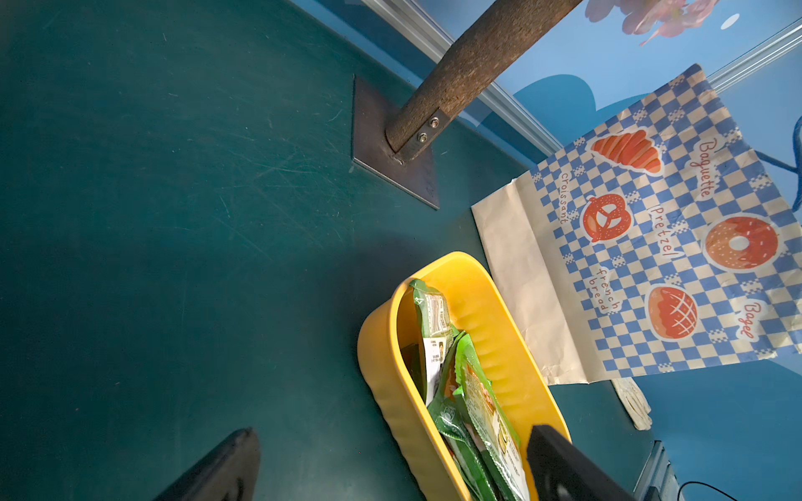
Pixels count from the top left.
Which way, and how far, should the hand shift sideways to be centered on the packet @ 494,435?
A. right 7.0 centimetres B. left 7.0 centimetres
A.
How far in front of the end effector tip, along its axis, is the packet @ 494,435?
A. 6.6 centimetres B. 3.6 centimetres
A.
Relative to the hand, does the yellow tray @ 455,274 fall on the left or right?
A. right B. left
A.
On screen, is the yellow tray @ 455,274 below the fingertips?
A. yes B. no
B.
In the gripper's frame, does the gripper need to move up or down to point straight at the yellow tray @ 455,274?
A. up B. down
B.
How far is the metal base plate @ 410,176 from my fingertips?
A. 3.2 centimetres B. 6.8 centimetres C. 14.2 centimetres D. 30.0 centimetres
D.
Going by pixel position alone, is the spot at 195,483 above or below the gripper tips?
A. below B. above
A.
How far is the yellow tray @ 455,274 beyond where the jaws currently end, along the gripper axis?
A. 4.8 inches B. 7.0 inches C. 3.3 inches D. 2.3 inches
B.
